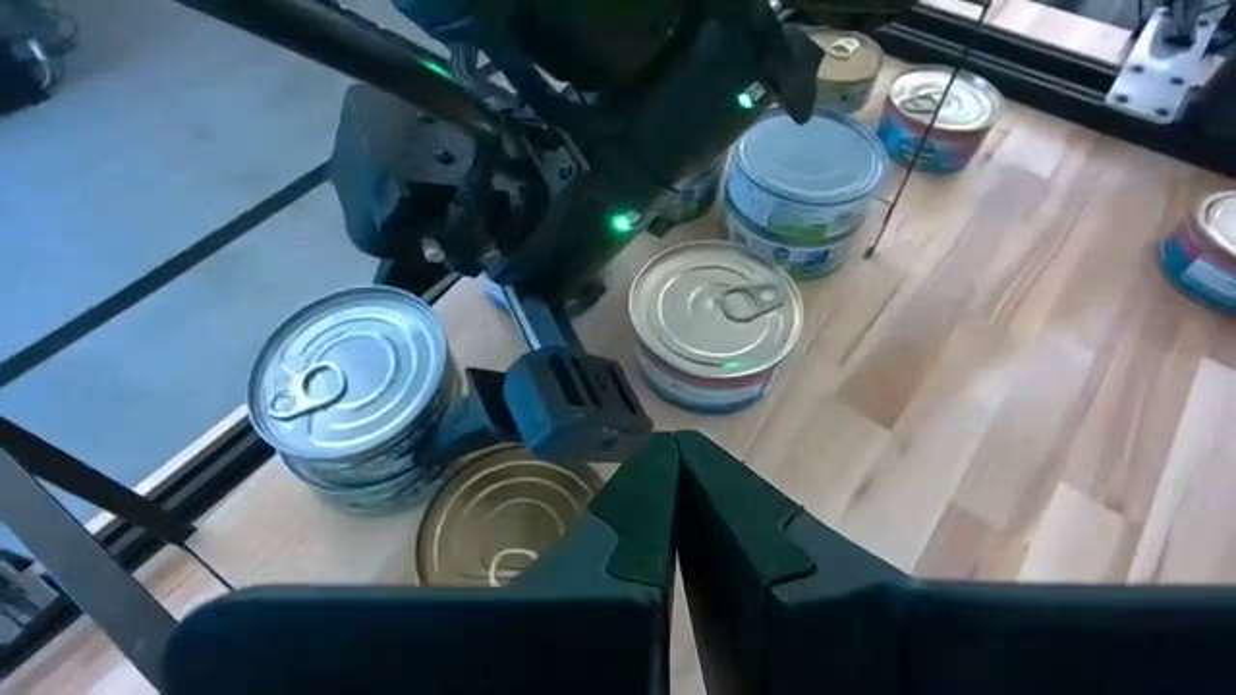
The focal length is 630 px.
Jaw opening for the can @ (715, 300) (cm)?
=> roughly 8.3 centimeters
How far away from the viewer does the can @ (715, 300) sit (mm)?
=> Approximately 315 millimeters.
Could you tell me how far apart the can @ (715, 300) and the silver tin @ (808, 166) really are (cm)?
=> I'd say 9.7 centimeters.
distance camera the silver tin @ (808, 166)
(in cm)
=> Roughly 34.2 centimeters.
